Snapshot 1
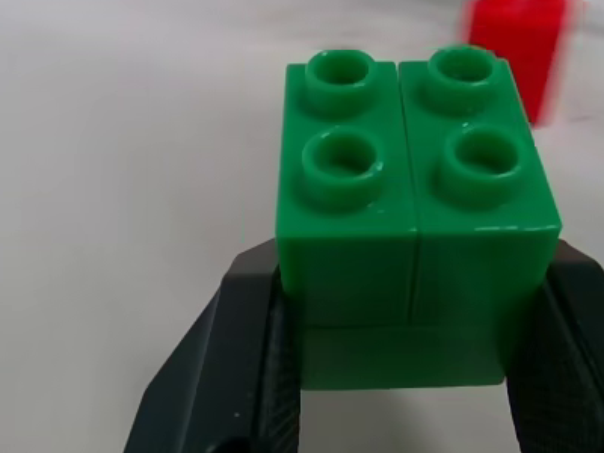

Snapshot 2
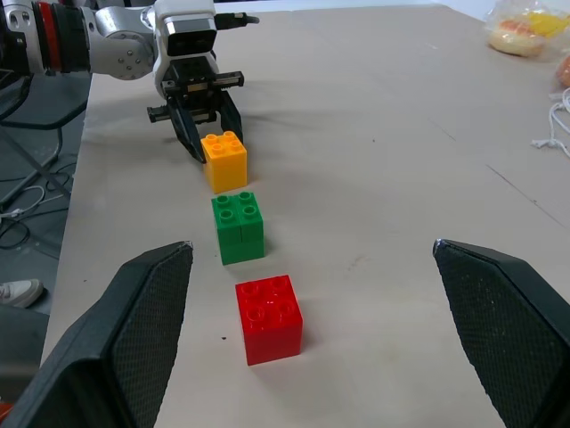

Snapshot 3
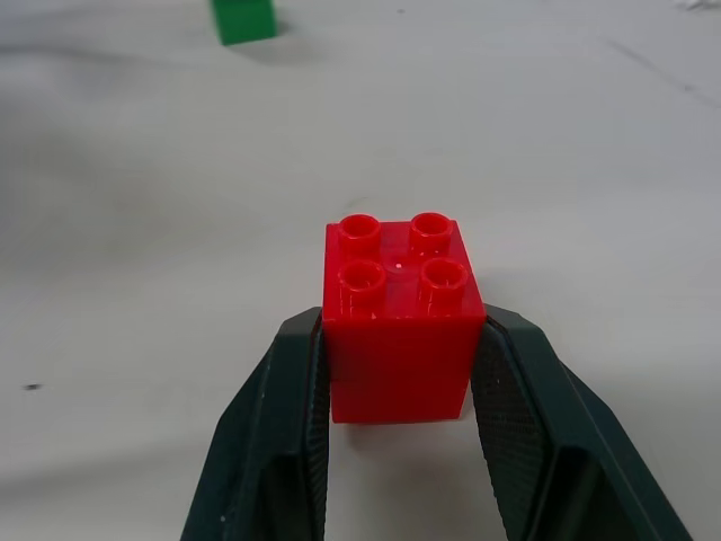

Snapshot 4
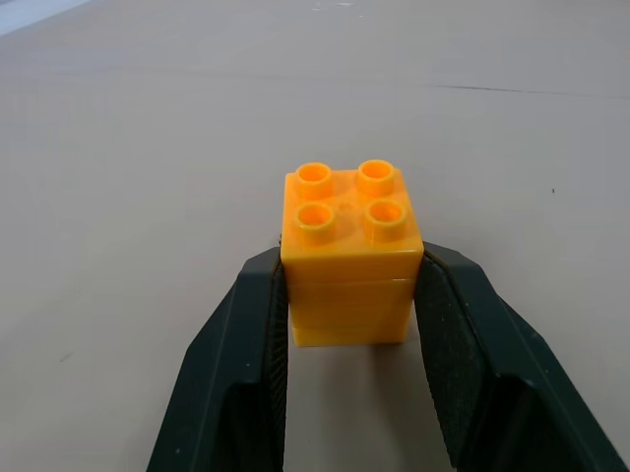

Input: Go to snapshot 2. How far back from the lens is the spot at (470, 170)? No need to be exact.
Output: About 338 millimetres
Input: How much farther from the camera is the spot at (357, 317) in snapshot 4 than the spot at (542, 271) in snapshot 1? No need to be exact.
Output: 27 millimetres
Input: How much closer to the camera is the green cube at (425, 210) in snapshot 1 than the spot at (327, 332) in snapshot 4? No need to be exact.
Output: 31 millimetres
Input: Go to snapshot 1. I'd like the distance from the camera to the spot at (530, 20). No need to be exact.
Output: About 177 millimetres
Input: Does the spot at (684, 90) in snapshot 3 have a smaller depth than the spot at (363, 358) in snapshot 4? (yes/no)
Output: No
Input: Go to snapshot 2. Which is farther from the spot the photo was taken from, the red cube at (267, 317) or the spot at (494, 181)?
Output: The spot at (494, 181)
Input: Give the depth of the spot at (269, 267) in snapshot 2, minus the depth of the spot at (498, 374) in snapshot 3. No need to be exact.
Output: 171 millimetres
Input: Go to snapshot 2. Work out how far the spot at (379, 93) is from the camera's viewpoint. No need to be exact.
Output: About 468 millimetres
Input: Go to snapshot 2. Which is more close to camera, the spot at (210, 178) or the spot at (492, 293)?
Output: The spot at (492, 293)
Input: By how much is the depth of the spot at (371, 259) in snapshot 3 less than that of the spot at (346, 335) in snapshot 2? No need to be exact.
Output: 115 millimetres
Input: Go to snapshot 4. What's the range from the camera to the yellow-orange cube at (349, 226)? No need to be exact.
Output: About 87 millimetres
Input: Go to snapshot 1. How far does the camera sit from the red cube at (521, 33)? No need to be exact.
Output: About 179 millimetres
